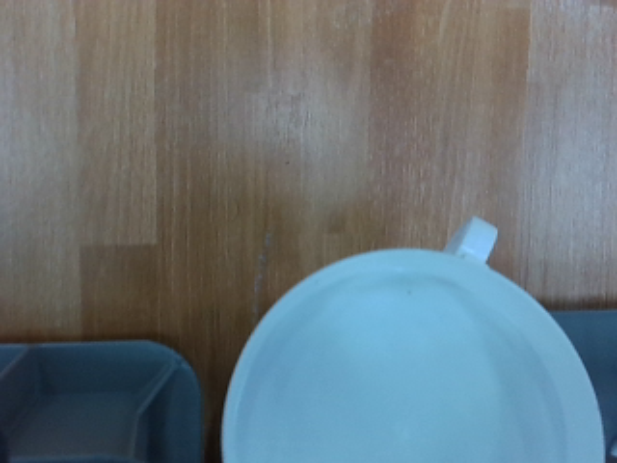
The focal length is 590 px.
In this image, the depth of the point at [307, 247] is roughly 9.2 inches.
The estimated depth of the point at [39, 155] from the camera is 8.3 inches.
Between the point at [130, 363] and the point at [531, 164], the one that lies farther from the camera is the point at [531, 164].
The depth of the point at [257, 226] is 9.0 inches.
